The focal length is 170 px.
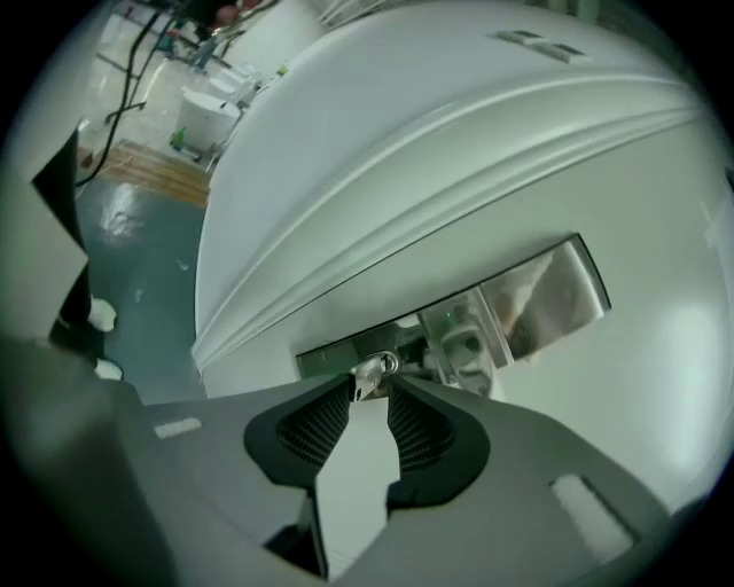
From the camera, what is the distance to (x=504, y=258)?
110 mm

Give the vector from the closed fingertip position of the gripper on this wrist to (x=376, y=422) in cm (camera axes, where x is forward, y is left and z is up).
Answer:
(4.5, -1.5, -8.0)

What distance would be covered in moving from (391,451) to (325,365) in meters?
0.118

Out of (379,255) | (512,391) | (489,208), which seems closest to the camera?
(512,391)

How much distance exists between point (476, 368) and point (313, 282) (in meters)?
0.194

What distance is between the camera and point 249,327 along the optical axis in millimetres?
297

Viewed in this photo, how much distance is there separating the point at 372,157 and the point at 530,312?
8.00 inches

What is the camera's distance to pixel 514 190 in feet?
0.348

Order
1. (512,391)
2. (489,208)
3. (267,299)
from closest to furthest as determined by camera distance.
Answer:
(512,391)
(489,208)
(267,299)

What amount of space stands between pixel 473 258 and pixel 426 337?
0.073m

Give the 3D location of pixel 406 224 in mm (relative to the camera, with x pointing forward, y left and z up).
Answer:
(149, -34, 62)

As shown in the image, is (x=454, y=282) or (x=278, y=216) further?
(x=278, y=216)

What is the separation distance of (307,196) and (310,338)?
202mm

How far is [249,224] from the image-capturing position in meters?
0.278

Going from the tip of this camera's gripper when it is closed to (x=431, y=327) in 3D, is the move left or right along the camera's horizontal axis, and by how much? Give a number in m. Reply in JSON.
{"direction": "right", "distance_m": 0.057}

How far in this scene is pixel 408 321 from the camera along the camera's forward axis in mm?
142

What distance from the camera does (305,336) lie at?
0.214m

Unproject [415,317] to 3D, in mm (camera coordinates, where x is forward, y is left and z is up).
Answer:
(140, -39, -21)

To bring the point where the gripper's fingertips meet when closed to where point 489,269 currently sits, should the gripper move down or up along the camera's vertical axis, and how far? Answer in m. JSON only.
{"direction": "up", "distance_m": 0.070}

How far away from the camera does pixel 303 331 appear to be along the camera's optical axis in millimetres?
217

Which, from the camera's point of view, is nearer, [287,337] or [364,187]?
[364,187]

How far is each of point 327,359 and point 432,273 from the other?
0.146 metres

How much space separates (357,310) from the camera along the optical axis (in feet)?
0.577

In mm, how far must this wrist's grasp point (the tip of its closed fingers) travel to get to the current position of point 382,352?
49

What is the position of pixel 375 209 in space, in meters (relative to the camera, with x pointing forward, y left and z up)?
(0.162, -0.006, 0.082)

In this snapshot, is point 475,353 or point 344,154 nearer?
point 475,353

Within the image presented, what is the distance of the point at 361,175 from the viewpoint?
167 mm
